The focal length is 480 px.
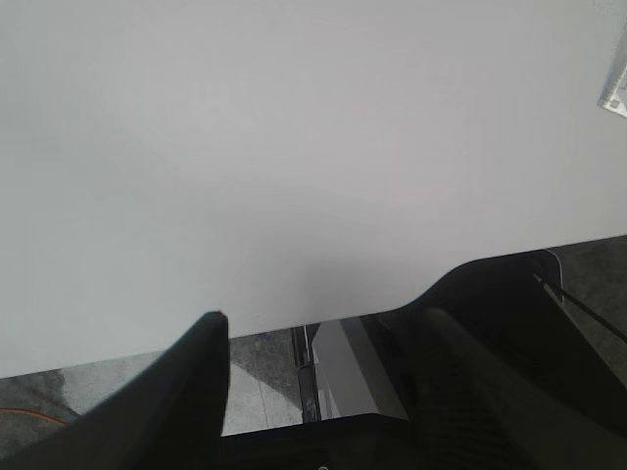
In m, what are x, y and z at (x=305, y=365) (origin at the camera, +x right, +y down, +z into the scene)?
(-0.016, 0.286, 0.943)

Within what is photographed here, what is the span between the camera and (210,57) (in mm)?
293

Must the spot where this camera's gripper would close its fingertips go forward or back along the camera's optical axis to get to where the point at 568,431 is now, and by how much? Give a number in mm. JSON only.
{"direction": "back", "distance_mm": 51}

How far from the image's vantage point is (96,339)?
1.003 ft

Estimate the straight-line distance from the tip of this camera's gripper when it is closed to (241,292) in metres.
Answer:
0.198

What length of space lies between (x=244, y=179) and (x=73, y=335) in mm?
144

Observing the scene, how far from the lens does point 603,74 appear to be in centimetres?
31.7

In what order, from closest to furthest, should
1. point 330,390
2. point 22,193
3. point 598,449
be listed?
point 598,449 → point 22,193 → point 330,390

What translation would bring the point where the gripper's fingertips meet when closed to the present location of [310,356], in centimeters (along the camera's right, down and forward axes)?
(-0.9, 23.5, 81.4)

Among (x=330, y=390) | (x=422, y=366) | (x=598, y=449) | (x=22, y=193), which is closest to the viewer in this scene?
(x=598, y=449)

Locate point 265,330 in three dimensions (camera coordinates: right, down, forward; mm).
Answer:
(-32, 73, 316)

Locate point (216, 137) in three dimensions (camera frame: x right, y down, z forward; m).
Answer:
(-0.061, -0.051, 0.299)

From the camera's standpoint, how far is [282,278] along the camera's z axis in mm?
314

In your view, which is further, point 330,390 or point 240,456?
point 330,390

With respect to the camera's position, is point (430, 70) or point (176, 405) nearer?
point (176, 405)

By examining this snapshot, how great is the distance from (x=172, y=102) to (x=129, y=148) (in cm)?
3.8

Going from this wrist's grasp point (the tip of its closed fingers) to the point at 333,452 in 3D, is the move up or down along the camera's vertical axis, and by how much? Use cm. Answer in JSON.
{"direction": "down", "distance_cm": 11.6}

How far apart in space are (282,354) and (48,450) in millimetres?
1030

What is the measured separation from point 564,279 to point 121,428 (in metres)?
1.329

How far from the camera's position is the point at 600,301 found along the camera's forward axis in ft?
4.077

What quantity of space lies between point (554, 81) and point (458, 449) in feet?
0.952

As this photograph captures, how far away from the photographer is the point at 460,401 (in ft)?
0.289

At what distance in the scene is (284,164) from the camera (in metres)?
0.305

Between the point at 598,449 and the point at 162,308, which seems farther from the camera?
the point at 162,308

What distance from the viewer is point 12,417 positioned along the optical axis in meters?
1.070

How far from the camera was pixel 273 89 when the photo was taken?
0.299m

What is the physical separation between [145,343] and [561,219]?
0.285m
